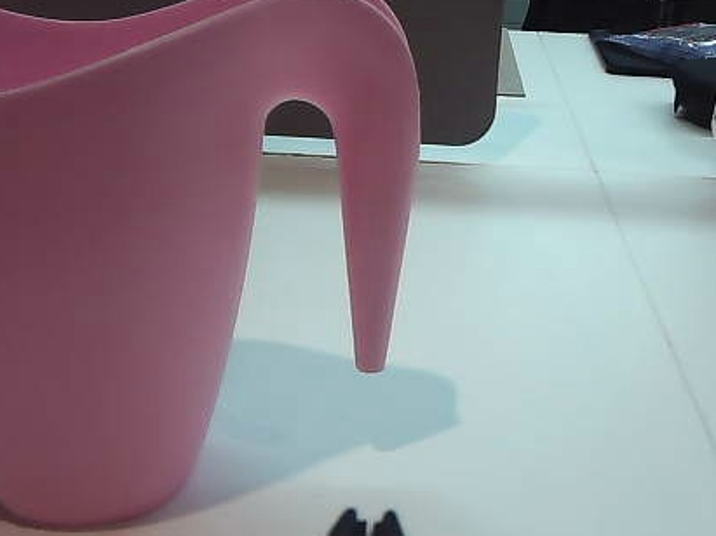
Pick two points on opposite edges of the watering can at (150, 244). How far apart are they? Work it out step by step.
Real span: about 20.5 cm
Edges: (150, 13), (150, 510)
Apparent span = 510 - 13 = 497 px
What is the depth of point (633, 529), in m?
0.337
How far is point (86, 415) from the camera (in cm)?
28.1
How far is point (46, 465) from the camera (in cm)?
29.4
